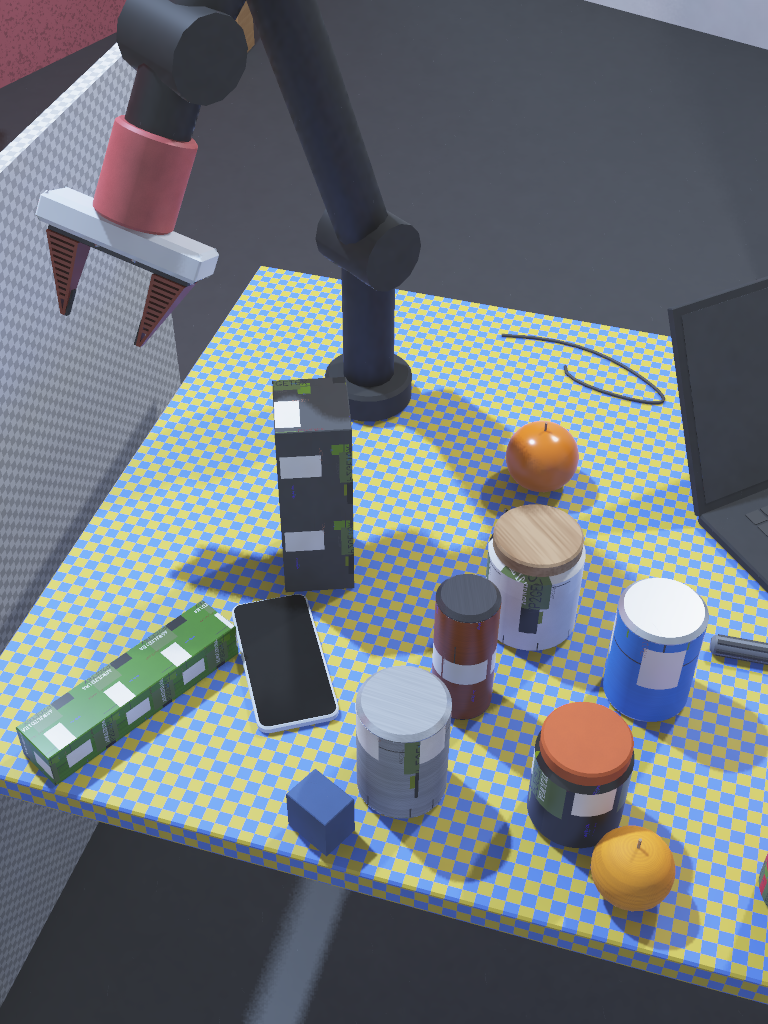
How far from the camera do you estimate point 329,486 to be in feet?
3.684

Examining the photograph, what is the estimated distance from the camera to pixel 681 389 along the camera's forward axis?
123.3 centimetres

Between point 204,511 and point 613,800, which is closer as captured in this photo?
point 613,800

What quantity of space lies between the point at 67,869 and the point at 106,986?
177 millimetres

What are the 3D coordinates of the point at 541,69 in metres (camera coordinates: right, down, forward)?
(0.447, -1.257, 3.641)

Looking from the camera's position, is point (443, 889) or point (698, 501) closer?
point (443, 889)

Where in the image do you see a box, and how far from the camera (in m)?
(127,692), 1.077 m

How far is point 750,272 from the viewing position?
9.493 feet

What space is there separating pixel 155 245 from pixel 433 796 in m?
0.503

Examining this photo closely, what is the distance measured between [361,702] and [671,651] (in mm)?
257

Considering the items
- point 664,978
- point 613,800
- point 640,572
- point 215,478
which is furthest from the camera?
point 664,978

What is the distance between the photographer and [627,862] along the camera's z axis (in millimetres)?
943

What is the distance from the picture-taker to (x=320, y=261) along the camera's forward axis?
291.6cm

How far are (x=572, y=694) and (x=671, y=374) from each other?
1.600 ft

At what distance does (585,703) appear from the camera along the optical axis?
0.994m

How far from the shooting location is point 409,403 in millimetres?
1419

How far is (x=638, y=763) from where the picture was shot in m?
1.074

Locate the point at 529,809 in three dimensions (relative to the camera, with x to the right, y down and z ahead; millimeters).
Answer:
(116, 238, 1025)
